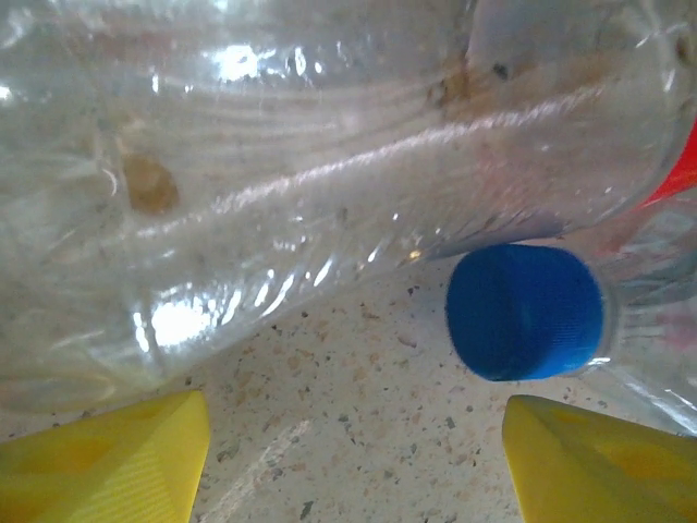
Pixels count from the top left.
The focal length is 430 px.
the spot at pixel (x=31, y=331) distance to camera: 0.095m
depth reading for the spot at pixel (x=35, y=497): 0.057m
line length the spot at pixel (x=657, y=325) to the spot at pixel (x=230, y=357): 0.143m
depth to the spot at pixel (x=118, y=215): 0.098m
camera depth of the spot at pixel (x=72, y=473): 0.062m
the spot at pixel (x=230, y=357) depth value: 0.108m
more distant of the spot at pixel (x=657, y=325) / the spot at pixel (x=294, y=337): The spot at pixel (x=657, y=325)
